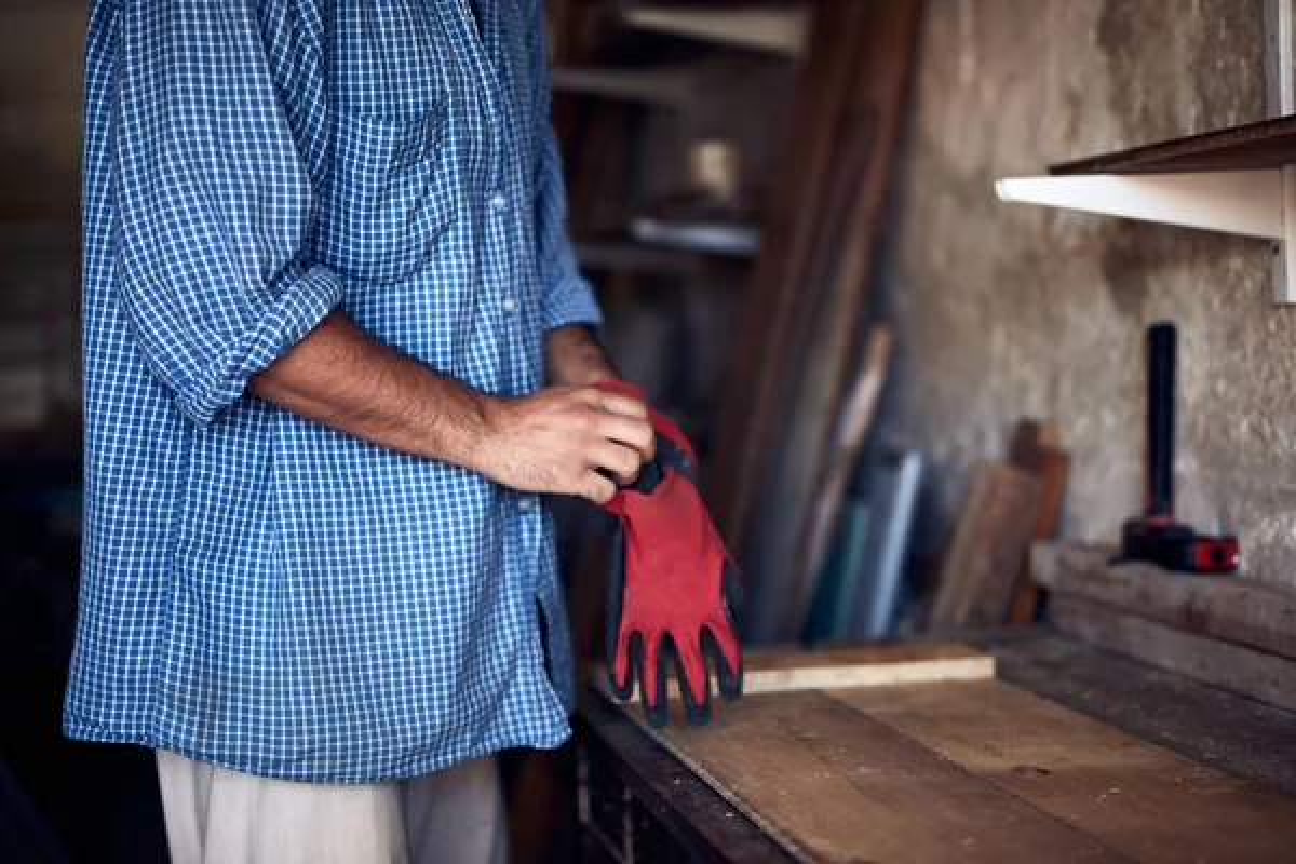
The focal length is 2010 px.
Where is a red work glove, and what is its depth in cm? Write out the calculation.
Pixel: (670, 582)
Endpoints: (636, 387), (696, 724)
Size in pixels = √((696 − 636)² + (724 − 387)²) = 342 px
Actual size ≈ 27.5 cm
Depth = focal length × actual size ÷ size in pixels = 2010 × 27.5 ÷ 342 = 161.6 cm
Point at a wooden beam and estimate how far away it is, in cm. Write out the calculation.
Pixel: (839, 476)
Endpoints: (789, 631), (884, 327)
Size in pixels = √((884 − 789)² + (631 − 327)²) = 318 px
Actual size ≈ 39.1 cm
Depth = focal length × actual size ÷ size in pixels = 2010 × 39.1 ÷ 318 = 247.1 cm
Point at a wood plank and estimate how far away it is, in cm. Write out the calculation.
Pixel: (845, 666)
Endpoints: (590, 679), (992, 662)
Size in pixels = √((992 − 590)² + (679 − 662)²) = 402 px
Actual size ≈ 35.2 cm
Depth = focal length × actual size ÷ size in pixels = 2010 × 35.2 ÷ 402 = 176.0 cm
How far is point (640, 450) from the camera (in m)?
1.58
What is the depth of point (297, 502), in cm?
152.9
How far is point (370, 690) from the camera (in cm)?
153.9
